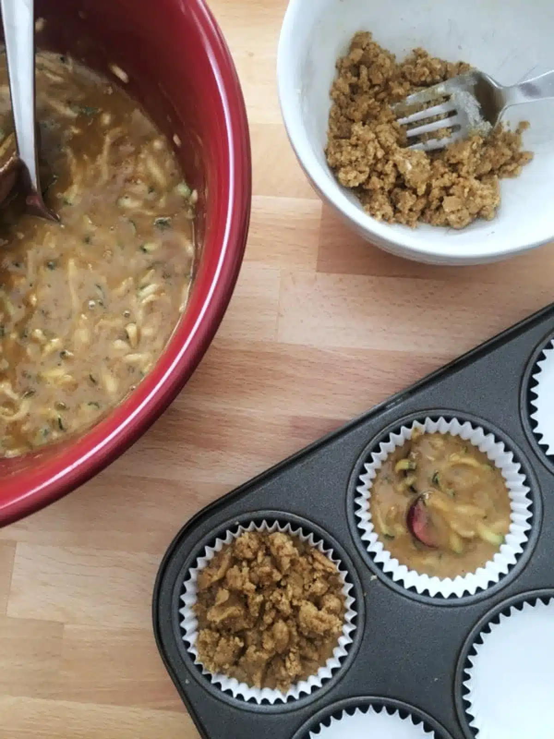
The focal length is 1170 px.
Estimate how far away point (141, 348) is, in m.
0.421
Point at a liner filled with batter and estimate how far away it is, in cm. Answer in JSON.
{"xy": [504, 549], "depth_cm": 46.8}
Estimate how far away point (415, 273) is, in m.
0.474
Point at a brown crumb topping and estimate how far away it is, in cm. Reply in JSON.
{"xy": [400, 166], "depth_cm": 44.3}
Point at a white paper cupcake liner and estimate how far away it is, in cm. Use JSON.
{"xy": [233, 682], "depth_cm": 46.2}
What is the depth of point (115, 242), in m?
0.428
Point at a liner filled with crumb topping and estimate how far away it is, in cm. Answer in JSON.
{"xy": [268, 613], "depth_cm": 46.7}
